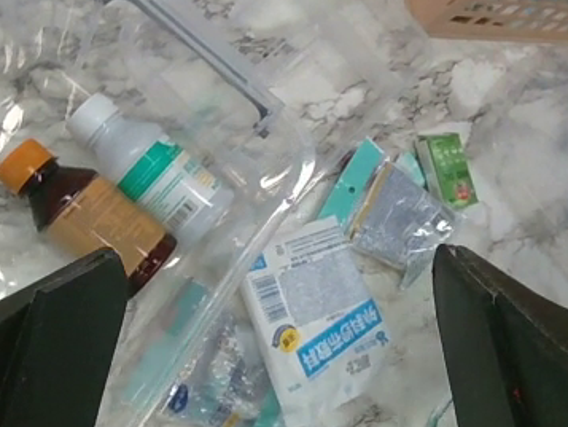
Guess the length of the white bottle near <151, 169>. Answer in inches.
Answer: 3.9
Grasp planning: width of the white bottle near <151, 169> in inches?
Answer: 1.5
Work out how far the orange cap near <21, 164> is from the camera's viewpoint. Answer in inches.
Answer: 12.8
From where this photo was taken, how far away is the brown bottle near <85, 214> in inches?
Answer: 12.8
the depth at the white bottle near <151, 169> in inches?
Answer: 13.6
